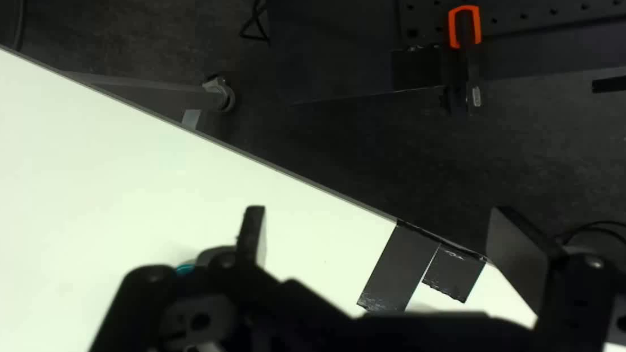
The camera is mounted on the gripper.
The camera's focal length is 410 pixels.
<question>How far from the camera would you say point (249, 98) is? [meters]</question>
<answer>1.365 m, roughly.</answer>
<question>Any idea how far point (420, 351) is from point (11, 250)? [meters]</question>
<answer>Close to 0.663 m.</answer>
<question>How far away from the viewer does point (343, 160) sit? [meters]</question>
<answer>Somewhere near 1.321 m.</answer>
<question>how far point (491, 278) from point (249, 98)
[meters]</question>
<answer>Approximately 1.061 m.</answer>
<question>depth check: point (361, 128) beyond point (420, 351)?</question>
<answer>yes</answer>
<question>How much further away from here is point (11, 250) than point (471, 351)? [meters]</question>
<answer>By about 0.482 m.</answer>
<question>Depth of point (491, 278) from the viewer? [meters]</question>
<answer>I'd say 0.455 m.</answer>
